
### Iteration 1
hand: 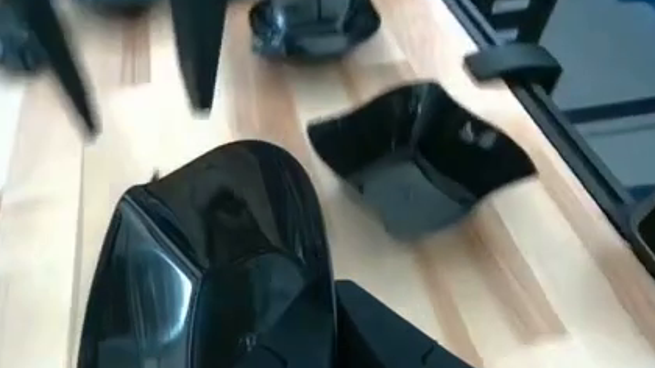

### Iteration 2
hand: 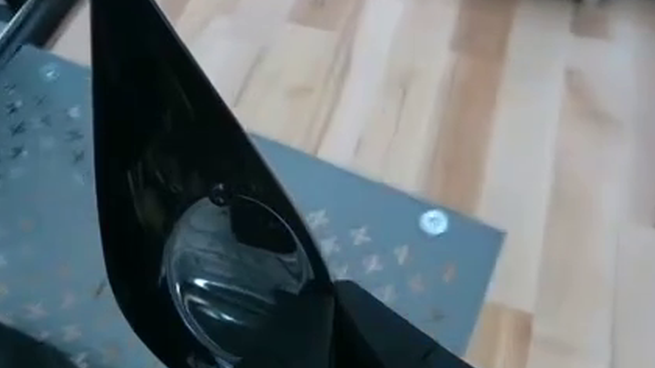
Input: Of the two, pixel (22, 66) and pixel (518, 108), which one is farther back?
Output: Pixel (518, 108), it's more distant.
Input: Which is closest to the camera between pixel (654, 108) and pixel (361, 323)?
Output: Pixel (361, 323) is nearer the lens.
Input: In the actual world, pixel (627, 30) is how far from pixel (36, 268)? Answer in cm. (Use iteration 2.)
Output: That's roughly 44.5 centimeters.
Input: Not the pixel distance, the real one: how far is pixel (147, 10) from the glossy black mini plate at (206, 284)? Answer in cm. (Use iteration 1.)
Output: Somewhere around 34.2 centimeters.
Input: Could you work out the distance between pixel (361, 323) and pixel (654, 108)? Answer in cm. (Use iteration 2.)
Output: Around 38.2 centimeters.
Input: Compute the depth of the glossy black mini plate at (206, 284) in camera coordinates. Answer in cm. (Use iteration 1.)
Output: Maybe 12.4 centimeters.
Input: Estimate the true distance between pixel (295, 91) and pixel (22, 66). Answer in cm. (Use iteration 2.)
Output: It's about 20.4 centimeters.
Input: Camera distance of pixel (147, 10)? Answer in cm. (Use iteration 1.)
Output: Approximately 40.1 centimeters.
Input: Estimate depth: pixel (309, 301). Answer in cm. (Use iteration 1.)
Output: The camera is 9.2 centimeters from pixel (309, 301).
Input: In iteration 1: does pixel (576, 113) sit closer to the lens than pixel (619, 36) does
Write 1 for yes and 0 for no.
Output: 1
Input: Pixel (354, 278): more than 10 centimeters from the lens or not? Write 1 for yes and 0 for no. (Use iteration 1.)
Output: 1
